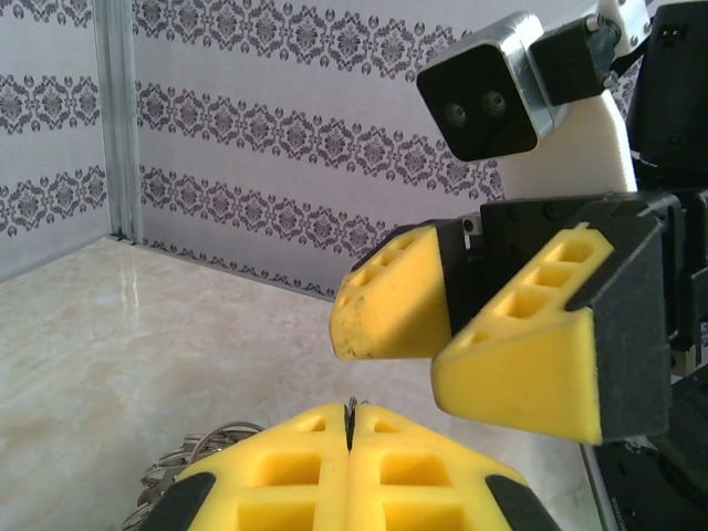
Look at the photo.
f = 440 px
Query: What depth would a depth sensor at the camera report for the spot at pixel 167,314? I need it in centimeters.
Result: 54.0
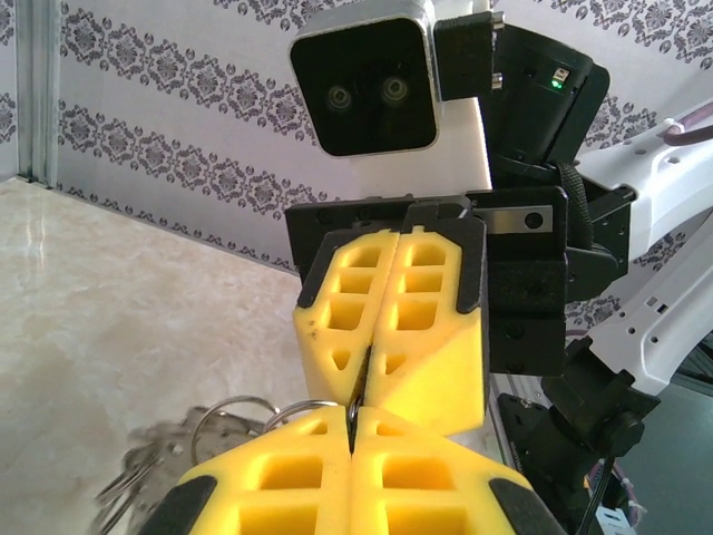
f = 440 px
Query: What depth would a depth sensor at the camera report for the spot at pixel 609,21? I need it in centimeters.
Result: 55.1
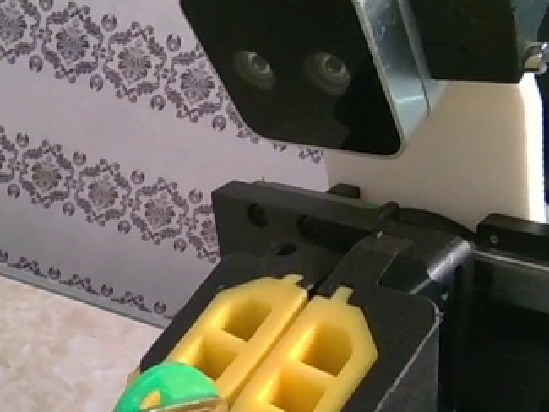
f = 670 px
Query: What depth would a depth sensor at the camera report for the spot at pixel 495,225? I need it in centimeters.
Result: 14.8
